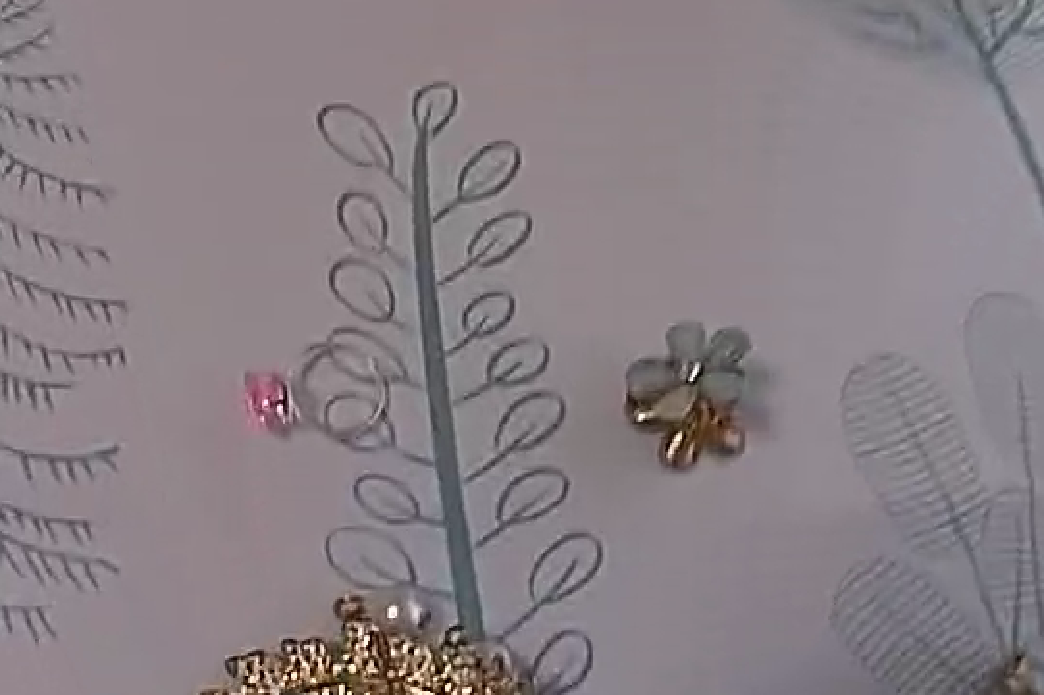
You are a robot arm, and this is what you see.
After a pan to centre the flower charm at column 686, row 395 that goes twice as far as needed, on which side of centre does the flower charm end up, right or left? left
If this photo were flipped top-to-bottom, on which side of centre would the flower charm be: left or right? right
